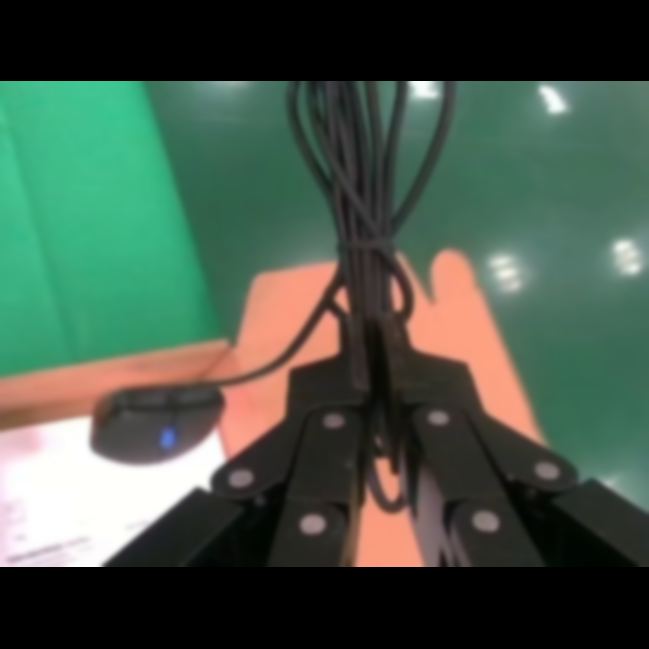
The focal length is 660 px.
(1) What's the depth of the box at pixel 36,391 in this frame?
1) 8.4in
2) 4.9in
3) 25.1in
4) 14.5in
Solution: 4
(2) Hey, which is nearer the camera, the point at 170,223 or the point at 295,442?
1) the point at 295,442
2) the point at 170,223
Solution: 1
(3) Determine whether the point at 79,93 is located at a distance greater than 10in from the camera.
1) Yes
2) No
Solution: 1
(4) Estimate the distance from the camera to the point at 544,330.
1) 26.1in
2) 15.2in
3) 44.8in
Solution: 1
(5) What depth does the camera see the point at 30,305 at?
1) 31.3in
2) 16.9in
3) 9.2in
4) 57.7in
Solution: 2
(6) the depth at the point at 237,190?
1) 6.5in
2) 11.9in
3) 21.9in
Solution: 3
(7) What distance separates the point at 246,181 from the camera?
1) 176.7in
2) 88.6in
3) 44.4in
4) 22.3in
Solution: 4
